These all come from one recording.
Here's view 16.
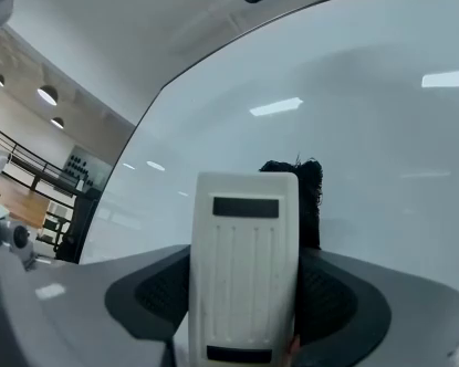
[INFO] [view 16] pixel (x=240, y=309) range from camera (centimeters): 7
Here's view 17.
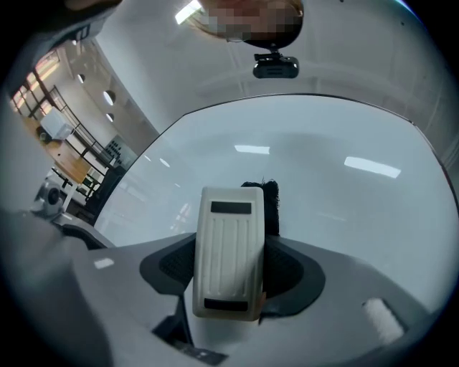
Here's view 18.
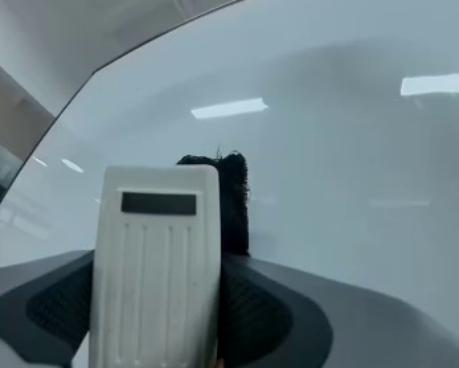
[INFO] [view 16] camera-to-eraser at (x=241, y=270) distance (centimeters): 7
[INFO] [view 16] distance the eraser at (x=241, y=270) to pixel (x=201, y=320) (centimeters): 4
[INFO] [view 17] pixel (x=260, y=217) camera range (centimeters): 8
